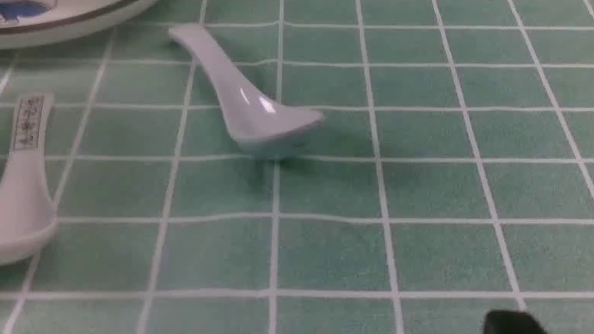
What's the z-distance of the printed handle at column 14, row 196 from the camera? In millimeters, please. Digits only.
297
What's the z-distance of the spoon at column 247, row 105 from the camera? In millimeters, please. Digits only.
348
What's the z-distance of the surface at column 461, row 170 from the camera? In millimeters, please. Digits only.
321
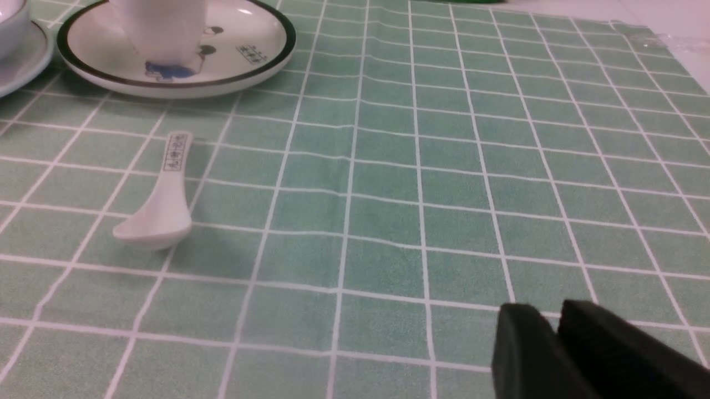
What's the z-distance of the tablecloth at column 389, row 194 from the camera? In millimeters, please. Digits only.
333
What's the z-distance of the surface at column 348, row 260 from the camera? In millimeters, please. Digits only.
288
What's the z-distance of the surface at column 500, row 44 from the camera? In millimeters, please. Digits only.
527
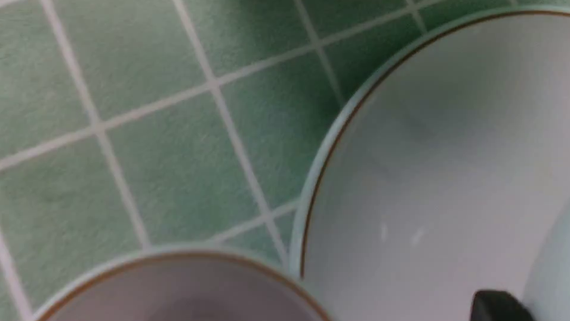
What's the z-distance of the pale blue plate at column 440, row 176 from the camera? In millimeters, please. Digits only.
188
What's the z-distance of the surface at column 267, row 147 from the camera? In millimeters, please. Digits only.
188
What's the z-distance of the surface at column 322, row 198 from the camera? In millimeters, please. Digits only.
170
